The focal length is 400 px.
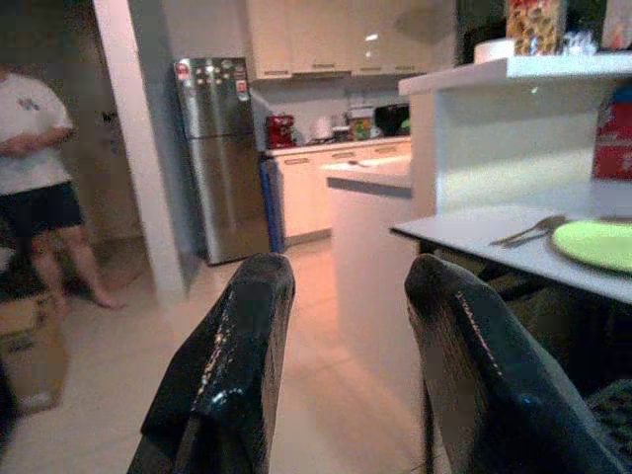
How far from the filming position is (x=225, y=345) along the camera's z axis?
6.4cm

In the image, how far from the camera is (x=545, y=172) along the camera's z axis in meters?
1.04

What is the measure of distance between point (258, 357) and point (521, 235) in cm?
71.1

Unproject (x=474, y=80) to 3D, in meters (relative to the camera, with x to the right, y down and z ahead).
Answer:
(0.303, -0.304, 0.784)

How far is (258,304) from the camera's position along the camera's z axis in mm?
72

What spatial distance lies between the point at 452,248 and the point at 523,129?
0.48 m

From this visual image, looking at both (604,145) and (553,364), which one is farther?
(604,145)

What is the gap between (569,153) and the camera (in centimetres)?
106.4

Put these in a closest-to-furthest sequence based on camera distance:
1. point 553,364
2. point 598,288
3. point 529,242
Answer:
point 553,364 → point 598,288 → point 529,242

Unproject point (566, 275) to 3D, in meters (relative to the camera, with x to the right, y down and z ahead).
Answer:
(0.322, 0.051, 0.524)

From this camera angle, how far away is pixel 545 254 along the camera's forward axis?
1.958ft

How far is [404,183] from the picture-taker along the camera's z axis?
3.308ft

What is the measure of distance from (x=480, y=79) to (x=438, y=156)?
180mm

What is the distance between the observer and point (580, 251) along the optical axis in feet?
1.87

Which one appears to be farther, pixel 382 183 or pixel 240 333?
pixel 382 183

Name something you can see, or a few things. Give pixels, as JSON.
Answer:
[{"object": "person", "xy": [35, 188]}]

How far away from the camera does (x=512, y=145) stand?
0.97 meters

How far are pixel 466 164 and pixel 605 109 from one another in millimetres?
486
